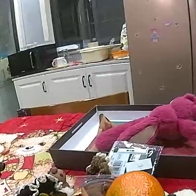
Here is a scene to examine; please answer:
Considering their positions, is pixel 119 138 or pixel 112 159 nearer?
pixel 112 159

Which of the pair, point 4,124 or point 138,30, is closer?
point 4,124

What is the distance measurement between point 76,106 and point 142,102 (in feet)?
2.23

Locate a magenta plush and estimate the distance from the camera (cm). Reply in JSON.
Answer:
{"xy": [173, 123], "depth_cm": 32.5}

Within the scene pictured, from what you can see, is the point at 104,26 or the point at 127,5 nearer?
the point at 127,5

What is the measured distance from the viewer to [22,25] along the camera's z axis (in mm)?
2349

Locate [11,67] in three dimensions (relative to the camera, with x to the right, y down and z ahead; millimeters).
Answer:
(-947, -367, 2143)

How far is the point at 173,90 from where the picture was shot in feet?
4.11

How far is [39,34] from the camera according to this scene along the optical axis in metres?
2.34

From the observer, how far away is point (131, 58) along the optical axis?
129.9 cm

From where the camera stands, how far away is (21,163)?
39.5 cm

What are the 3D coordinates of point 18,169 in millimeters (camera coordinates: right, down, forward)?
(-161, 130, 373)

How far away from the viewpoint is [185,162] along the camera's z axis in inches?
10.04

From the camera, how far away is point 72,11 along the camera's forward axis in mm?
2277

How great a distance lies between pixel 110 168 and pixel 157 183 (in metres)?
0.16

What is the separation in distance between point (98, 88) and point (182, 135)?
1.57 metres

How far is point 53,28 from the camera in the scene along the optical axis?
7.780 feet

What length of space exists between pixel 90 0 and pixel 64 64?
0.79 metres
